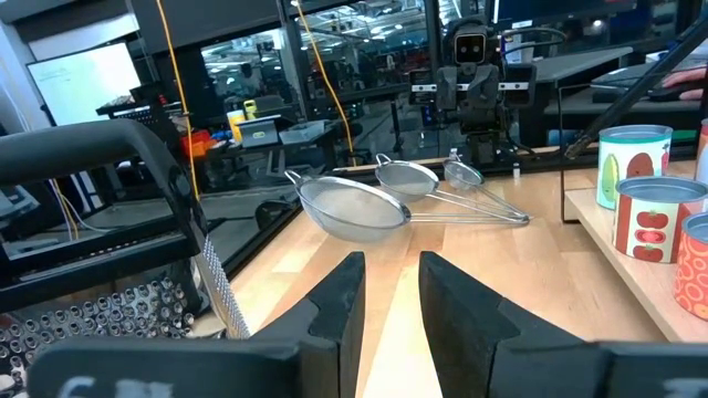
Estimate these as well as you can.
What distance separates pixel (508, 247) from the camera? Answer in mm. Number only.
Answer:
457
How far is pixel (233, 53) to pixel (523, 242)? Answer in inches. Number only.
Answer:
140.1
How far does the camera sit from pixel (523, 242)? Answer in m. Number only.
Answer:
0.462
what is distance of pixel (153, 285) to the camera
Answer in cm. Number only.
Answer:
21.6
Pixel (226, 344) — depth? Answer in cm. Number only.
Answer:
3.5
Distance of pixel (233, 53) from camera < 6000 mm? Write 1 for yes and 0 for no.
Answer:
1
